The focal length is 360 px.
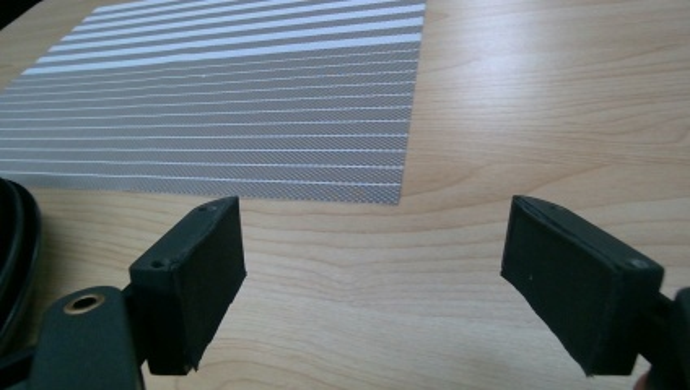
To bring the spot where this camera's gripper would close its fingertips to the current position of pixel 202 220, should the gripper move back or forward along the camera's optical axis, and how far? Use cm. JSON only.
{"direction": "back", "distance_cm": 2.9}

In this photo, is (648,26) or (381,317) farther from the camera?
(648,26)

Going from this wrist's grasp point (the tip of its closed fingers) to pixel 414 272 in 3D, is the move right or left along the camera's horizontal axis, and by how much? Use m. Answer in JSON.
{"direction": "right", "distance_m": 0.024}

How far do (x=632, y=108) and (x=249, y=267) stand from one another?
22.3 cm

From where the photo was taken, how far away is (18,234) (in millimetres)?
187

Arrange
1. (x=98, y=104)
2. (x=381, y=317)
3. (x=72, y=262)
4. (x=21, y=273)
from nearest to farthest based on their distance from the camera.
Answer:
1. (x=381, y=317)
2. (x=21, y=273)
3. (x=72, y=262)
4. (x=98, y=104)

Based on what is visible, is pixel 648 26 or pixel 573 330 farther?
pixel 648 26

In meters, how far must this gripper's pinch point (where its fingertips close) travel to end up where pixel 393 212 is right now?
0.075

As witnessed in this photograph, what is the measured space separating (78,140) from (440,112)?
293 mm

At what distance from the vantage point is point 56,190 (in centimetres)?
26.2

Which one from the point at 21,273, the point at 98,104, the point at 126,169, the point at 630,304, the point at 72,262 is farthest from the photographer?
the point at 98,104

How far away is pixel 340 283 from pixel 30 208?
0.189 metres

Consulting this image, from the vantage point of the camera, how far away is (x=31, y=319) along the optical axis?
0.197 m

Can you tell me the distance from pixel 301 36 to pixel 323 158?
0.154m

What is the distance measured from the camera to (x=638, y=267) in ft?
0.201

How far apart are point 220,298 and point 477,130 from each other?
173mm

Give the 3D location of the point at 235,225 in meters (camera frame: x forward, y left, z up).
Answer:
(0.093, 0.029, -0.008)

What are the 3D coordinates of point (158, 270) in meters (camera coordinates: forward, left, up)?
(0.064, 0.034, -0.014)

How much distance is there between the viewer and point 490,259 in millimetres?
160

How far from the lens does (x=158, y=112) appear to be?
293 millimetres

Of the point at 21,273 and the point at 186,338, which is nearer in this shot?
the point at 186,338

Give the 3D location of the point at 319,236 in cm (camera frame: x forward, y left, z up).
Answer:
(18.7, 1.3, -2.2)

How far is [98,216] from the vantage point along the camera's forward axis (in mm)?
234

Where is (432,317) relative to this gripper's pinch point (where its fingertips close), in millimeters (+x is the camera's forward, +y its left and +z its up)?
(38, -29, -46)

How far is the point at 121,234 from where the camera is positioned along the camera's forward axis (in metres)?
0.220

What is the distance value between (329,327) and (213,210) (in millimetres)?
92

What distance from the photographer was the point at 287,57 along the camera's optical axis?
0.982ft
